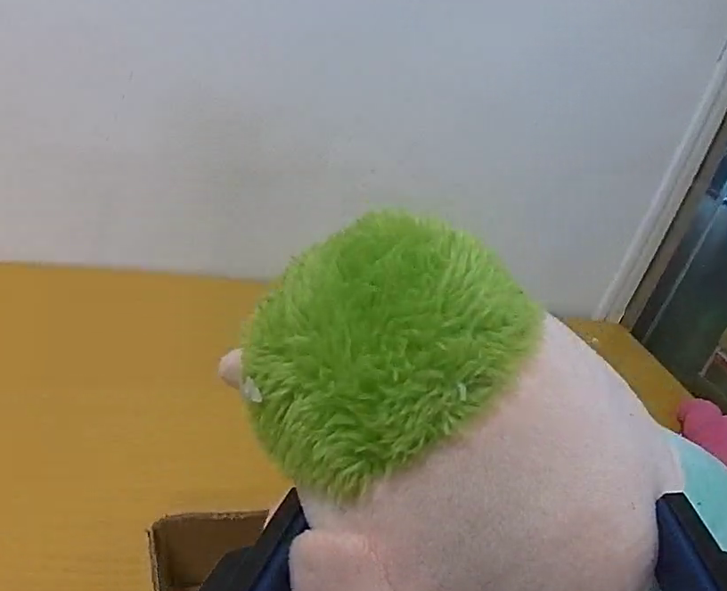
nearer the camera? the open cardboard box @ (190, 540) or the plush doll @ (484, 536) the plush doll
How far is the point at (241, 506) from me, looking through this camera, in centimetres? 42.9 centimetres
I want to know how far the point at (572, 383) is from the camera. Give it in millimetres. 98 millimetres
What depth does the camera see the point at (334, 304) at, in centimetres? 10.4 centimetres
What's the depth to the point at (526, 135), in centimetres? 77.9 centimetres
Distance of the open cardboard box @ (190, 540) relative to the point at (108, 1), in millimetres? 568 millimetres
